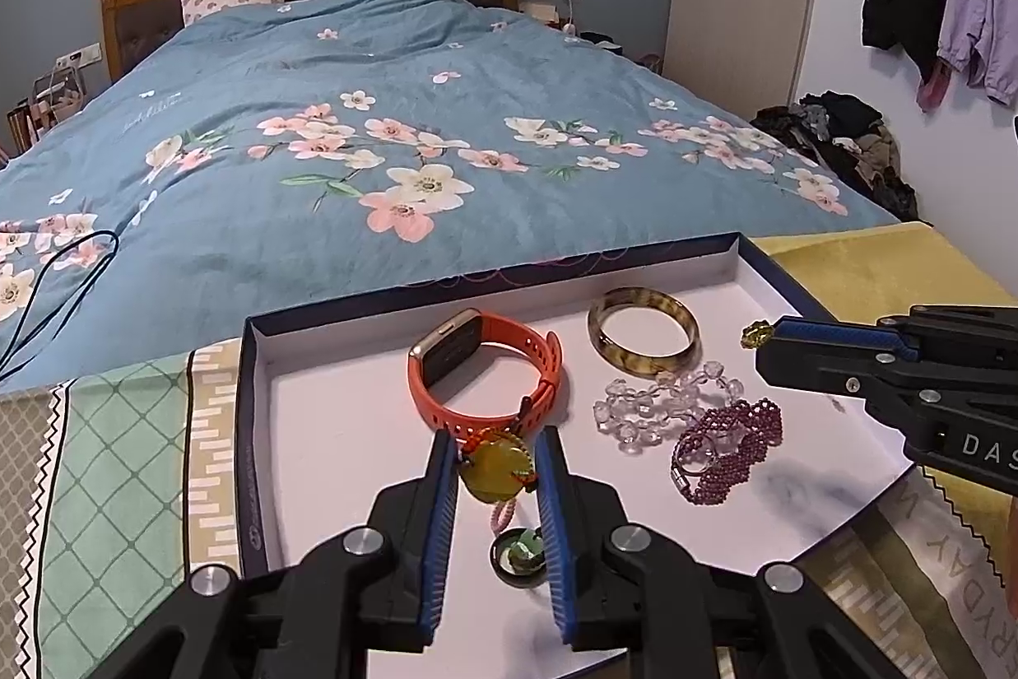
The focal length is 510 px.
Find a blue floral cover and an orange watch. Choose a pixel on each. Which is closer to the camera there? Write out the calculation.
Blue floral cover: at (271, 105), depth ≈ 68.2 cm
Orange watch: at (457, 339), depth ≈ 23.3 cm
Comparison: 23.3 < 68.2
Closer: orange watch
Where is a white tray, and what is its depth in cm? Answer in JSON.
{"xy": [334, 429], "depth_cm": 21.4}
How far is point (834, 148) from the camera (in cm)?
126.0
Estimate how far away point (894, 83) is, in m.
1.159
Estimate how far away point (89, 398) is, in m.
0.208
